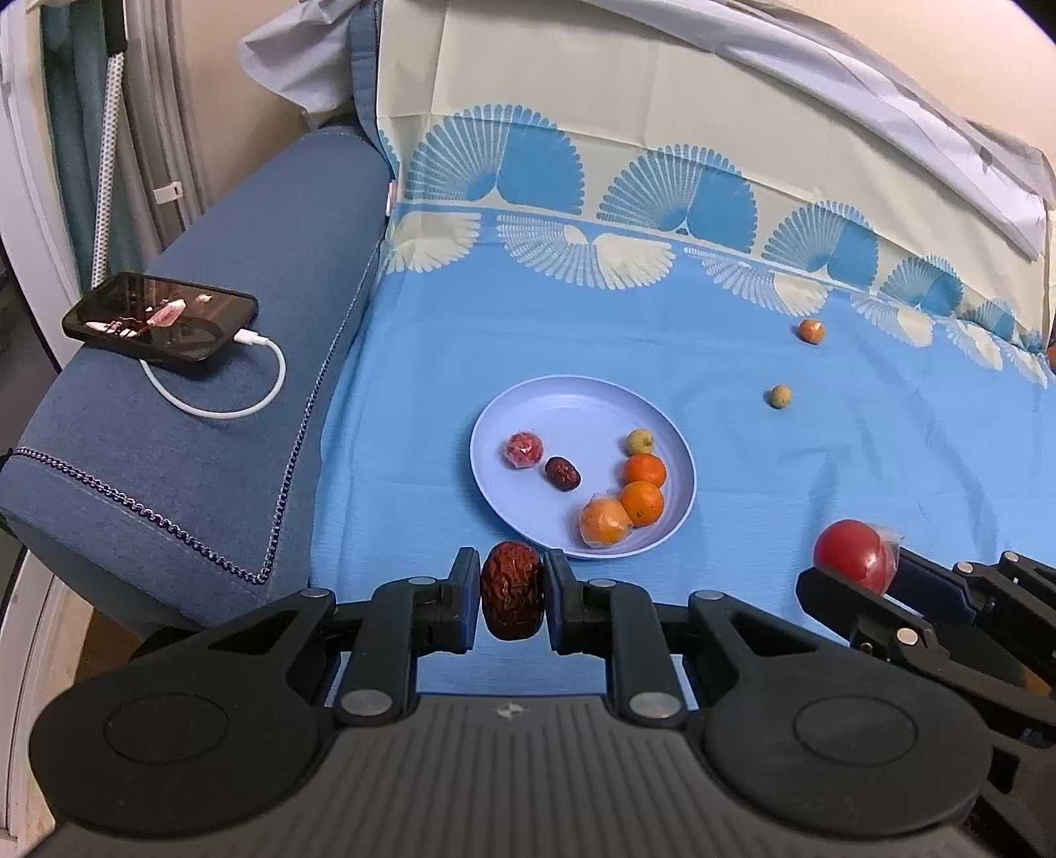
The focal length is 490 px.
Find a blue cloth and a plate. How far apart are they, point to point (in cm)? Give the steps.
Blue cloth: at (932, 445), depth ≈ 49.4 cm
Plate: at (585, 418), depth ≈ 46.7 cm
Offset across the image ≈ 51.0 cm
Depth offset = 49.4 - 46.7 = 2.7 cm
Straight-line distance = √(offset across the image² + depth offset²) = √(51.0² + 2.7²) = 51.1 cm
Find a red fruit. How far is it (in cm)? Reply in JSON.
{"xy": [849, 546], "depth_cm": 13.5}
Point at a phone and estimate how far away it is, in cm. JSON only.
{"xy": [173, 326], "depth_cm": 26.5}
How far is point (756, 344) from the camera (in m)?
0.591
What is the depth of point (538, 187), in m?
0.664
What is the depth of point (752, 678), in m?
0.062
